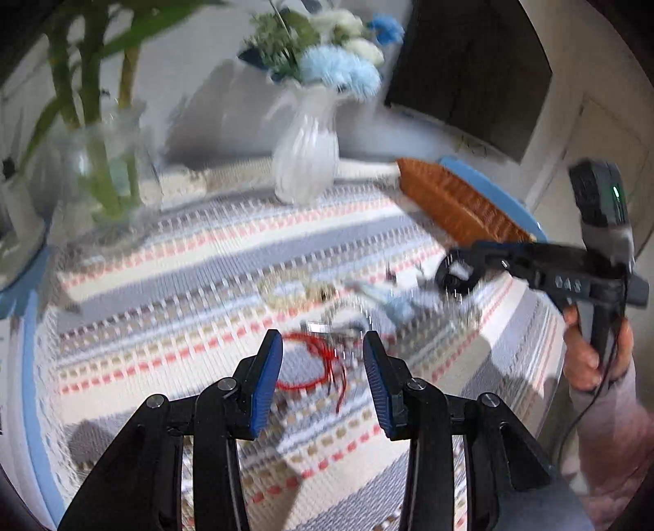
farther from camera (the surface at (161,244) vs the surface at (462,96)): The surface at (462,96)
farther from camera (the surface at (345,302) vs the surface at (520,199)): The surface at (520,199)
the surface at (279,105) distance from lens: 0.362 meters
